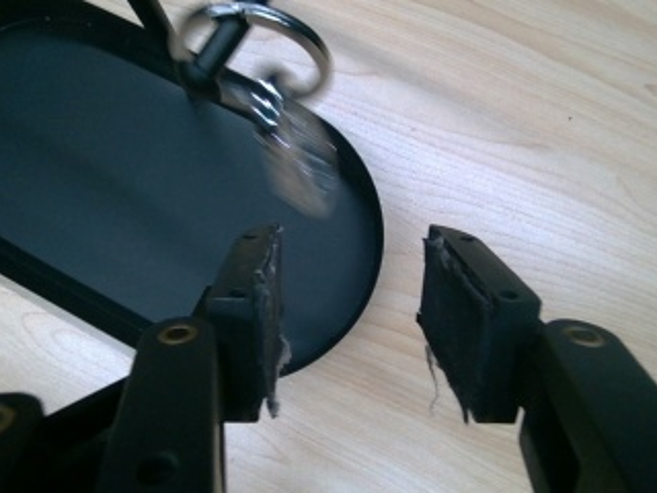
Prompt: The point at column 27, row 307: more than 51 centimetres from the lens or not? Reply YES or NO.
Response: NO

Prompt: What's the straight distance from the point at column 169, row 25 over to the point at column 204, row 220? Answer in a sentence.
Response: The distance is about 10.5 centimetres.

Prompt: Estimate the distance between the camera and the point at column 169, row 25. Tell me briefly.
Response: About 20.7 centimetres from the camera.

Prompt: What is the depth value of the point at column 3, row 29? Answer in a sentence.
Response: That's 27.1 centimetres.

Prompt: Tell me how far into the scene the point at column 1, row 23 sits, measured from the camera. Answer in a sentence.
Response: I'd estimate 26.7 centimetres.

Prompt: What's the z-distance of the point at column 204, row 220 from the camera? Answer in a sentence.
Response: The camera is 26.4 centimetres from the point at column 204, row 220.

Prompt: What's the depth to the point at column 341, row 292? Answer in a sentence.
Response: Its depth is about 25.8 centimetres.

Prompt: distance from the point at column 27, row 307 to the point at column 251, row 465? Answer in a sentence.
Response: My estimate is 16.0 centimetres.

